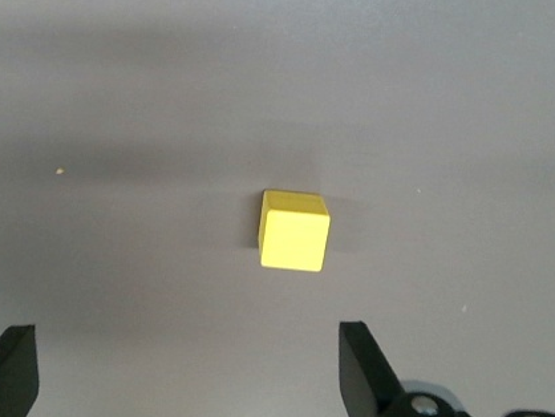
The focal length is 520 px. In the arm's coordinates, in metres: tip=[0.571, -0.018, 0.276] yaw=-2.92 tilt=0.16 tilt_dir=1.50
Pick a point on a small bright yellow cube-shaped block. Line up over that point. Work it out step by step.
Small bright yellow cube-shaped block: pixel (294, 217)
Where the gripper would land: (221, 127)
Error right in the picture: about 0.059 m
Error up in the picture: about -0.062 m
Picture right, in the arm's axes = (cos(yaw), sin(yaw)) = (cos(-2.92), sin(-2.92)) = (-0.976, -0.220)
Picture up, in the arm's axes = (-sin(yaw), cos(yaw)) = (0.220, -0.976)
Move = error right * picture right + error up * picture up = 0.059 * (-0.976, -0.220) + (-0.062) * (0.220, -0.976) = (-0.071, 0.048) m
Target = tip + move = (0.571, -0.018) + (-0.071, 0.048) = (0.500, 0.030) m
Distance to move = sqrt((-0.071)^2 + 0.048^2) = 0.086 m
Lined up before moving (within 0.02 m)? 0.086 >= 0.02, so no
